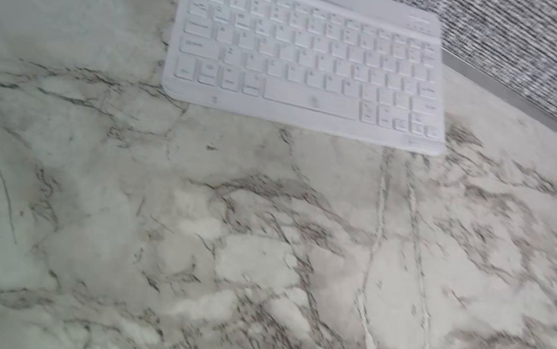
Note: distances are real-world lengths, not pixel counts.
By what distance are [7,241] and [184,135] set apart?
0.12 metres

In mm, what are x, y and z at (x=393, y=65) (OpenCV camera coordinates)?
(112, -98, 287)

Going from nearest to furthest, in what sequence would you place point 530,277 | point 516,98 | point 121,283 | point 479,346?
point 121,283 < point 479,346 < point 530,277 < point 516,98

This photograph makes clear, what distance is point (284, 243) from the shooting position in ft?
0.72

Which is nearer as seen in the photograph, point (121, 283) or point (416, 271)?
point (121, 283)

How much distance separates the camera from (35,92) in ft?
0.73

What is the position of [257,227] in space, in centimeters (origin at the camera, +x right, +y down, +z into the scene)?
(-1.4, 3.7, 22.0)

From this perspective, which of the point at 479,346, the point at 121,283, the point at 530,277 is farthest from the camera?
the point at 530,277

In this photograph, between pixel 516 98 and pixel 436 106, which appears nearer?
pixel 436 106

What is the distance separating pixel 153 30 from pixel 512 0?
0.33 m

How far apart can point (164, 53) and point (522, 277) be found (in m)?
0.36

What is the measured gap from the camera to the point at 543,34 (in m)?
0.29

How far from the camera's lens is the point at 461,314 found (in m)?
0.23

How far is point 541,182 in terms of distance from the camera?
0.29 m

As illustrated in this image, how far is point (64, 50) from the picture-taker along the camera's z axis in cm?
23.5

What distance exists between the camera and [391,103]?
0.904 ft

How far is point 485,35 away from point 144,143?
35.2 cm

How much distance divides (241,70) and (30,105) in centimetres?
14.1

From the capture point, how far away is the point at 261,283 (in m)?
0.21

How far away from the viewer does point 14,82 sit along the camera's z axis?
222mm

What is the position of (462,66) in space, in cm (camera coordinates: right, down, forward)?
(20.9, -11.3, 32.6)

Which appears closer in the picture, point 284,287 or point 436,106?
point 284,287

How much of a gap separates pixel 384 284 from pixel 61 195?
23.0cm
